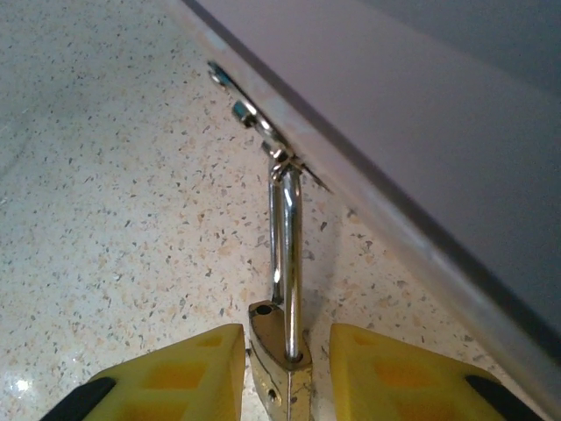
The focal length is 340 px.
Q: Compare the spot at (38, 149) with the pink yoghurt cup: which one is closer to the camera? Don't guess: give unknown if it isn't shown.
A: unknown
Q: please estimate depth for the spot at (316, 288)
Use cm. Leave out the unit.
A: 12.1
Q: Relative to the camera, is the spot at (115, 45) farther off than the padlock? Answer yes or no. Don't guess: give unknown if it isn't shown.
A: Yes
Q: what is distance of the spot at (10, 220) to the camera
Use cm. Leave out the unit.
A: 22.3
